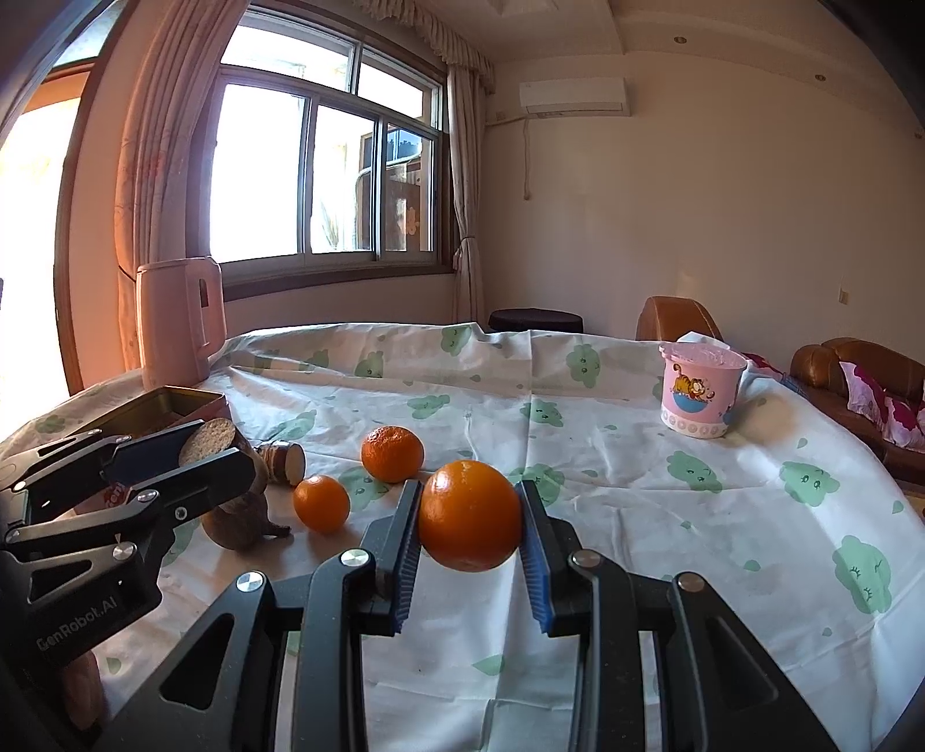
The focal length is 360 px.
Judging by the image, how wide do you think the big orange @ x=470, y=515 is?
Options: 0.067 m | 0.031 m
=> 0.031 m
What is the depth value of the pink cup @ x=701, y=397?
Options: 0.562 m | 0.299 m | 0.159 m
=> 0.299 m
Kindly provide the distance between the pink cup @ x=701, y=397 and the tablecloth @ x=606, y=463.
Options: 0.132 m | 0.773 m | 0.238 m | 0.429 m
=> 0.132 m
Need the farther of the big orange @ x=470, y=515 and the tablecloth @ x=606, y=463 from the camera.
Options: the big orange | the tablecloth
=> the tablecloth
